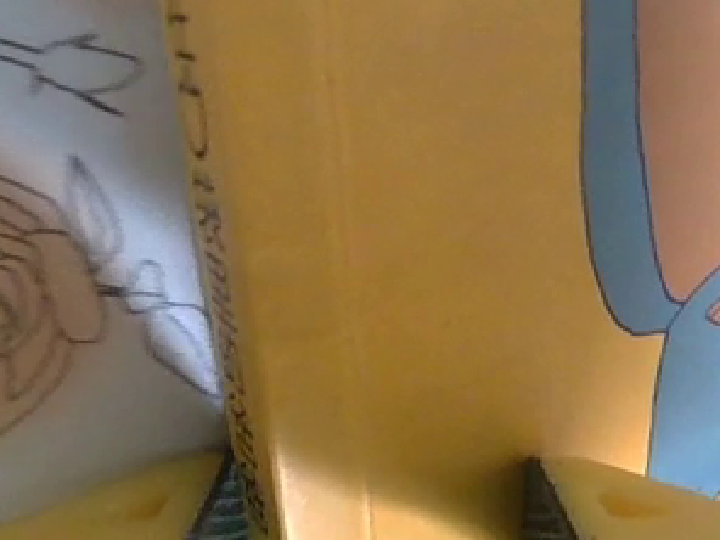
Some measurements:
Tell me the distance from the viewpoint to the spot at [336, 242]. Tell me briefly.

7.6 cm from the camera.

Could you estimate how far the spot at [361, 405] is from the camera? Tell me briefly.

Maybe 8.4 cm.

From the spot at [417, 336], how far is the spot at [40, 397]? Tell me briefly.

Approximately 3.3 cm.

Estimate the distance from the camera to the spot at [217, 409]. Tell me briefly.

Around 9.2 cm.

